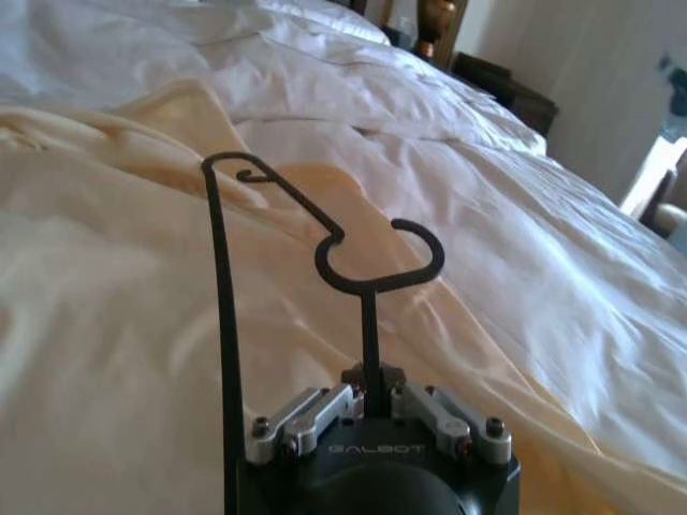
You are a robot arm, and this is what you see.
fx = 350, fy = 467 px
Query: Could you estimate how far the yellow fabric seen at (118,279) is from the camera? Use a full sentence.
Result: From the viewpoint of this photo, the yellow fabric seen at (118,279) is 27.7cm away.
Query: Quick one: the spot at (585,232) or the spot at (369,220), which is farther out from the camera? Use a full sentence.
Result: As for the spot at (369,220) and the spot at (585,232), the farther away is the spot at (585,232).
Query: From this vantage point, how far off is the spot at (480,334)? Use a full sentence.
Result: Relative to the camera, the spot at (480,334) sits at a depth of 33.4cm.
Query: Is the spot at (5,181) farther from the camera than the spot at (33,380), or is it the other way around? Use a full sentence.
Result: Between the spot at (5,181) and the spot at (33,380), the greater distance from the camera belongs to the spot at (5,181).
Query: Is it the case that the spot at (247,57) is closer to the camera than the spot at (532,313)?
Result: No
